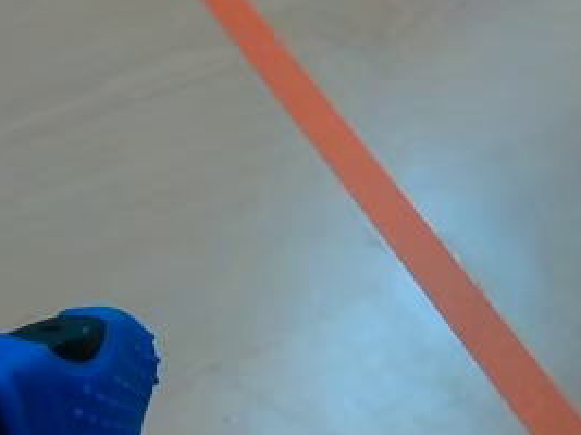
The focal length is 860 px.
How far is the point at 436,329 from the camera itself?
310 mm

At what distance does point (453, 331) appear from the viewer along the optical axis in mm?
309

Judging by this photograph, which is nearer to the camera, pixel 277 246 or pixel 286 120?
pixel 277 246

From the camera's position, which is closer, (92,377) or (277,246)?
(92,377)

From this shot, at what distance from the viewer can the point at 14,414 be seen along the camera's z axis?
0.088 metres

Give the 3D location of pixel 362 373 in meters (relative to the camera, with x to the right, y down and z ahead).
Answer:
(0.026, 0.056, 0.302)

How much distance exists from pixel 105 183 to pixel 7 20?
111 millimetres

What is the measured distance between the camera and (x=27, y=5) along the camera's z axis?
0.427 metres

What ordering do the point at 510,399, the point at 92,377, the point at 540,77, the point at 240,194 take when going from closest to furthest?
the point at 92,377, the point at 510,399, the point at 240,194, the point at 540,77

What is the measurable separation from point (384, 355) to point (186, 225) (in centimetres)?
9.6

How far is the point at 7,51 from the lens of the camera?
41.0 centimetres

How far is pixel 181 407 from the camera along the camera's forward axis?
299 mm

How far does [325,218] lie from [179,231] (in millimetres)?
57

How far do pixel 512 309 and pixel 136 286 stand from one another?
0.463ft

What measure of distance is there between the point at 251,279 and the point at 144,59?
12.8 centimetres

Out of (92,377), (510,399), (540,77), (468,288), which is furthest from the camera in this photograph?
(540,77)

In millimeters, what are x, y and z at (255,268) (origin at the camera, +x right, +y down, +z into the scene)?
(-12, 20, 332)

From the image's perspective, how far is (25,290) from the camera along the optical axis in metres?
0.333

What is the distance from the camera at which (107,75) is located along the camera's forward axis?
398 millimetres

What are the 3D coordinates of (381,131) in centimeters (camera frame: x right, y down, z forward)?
(4.0, -3.6, 36.9)

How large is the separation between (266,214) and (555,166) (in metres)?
0.122

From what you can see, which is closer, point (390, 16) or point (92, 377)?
point (92, 377)

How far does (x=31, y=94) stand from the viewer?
1.287 ft
